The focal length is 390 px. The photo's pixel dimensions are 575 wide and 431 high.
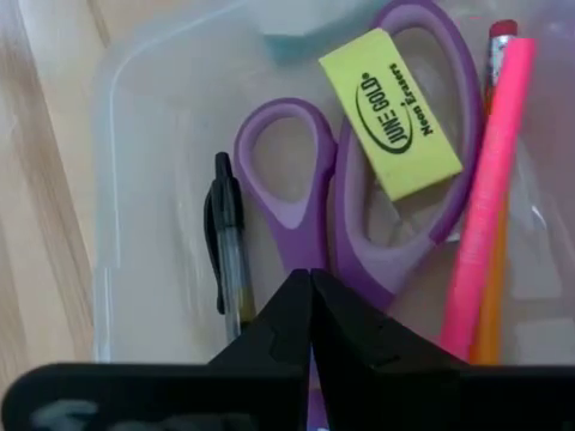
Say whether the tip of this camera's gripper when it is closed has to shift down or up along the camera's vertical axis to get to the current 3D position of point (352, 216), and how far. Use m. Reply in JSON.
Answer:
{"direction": "up", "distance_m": 0.019}

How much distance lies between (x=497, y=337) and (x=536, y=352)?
10 millimetres

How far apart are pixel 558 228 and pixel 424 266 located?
0.033m

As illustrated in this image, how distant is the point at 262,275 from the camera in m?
0.126

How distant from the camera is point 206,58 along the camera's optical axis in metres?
0.153

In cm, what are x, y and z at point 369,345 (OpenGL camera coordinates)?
(1.3, -2.2, -6.4)

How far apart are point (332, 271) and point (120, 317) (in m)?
0.089

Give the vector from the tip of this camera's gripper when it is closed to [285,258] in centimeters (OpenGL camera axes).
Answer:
(-0.6, 0.6, -0.7)

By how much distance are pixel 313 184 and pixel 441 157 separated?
0.121 ft

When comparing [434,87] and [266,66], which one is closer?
[434,87]

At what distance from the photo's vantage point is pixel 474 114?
10.1cm

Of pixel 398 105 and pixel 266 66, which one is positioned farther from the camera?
pixel 266 66

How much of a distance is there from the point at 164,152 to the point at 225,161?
0.036m

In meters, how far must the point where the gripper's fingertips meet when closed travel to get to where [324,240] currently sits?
0.014

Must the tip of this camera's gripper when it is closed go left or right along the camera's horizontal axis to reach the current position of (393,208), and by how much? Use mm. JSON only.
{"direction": "right", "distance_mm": 25}

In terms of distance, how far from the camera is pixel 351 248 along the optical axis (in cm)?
10.7

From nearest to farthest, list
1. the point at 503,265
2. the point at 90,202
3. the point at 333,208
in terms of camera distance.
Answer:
the point at 503,265, the point at 333,208, the point at 90,202

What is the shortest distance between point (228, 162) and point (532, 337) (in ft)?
0.330

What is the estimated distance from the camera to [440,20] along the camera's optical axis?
107mm

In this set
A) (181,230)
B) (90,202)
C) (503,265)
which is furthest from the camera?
(90,202)

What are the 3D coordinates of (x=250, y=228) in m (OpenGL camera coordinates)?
(-0.012, -0.004, -0.130)

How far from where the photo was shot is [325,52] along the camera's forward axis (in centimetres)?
13.0

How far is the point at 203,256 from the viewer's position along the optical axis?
0.137 metres

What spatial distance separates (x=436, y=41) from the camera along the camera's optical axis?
117 millimetres

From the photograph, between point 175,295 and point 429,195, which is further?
point 175,295

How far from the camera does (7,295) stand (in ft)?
0.569

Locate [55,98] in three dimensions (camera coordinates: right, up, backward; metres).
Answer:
(-0.113, 0.057, -0.183)
